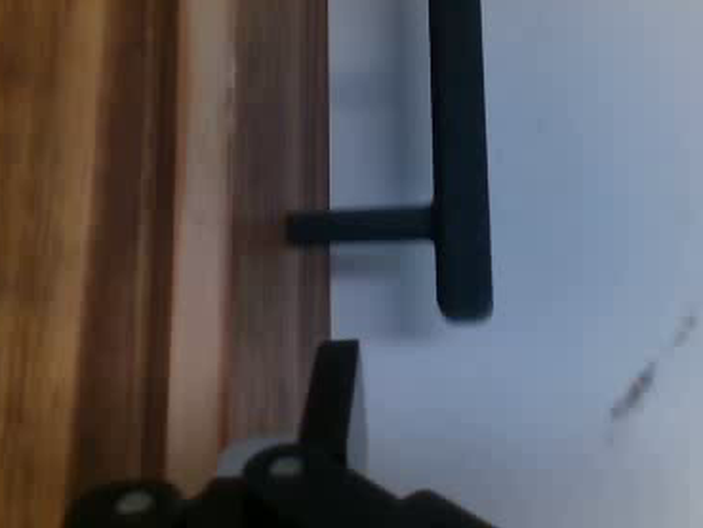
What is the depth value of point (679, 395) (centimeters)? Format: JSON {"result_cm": 34.0}
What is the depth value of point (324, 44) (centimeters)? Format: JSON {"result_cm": 37.8}
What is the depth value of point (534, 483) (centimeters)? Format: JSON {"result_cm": 34.3}
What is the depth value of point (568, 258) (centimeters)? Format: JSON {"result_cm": 35.7}
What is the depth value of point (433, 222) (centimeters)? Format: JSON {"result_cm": 33.0}
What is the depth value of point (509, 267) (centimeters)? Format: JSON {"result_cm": 36.0}
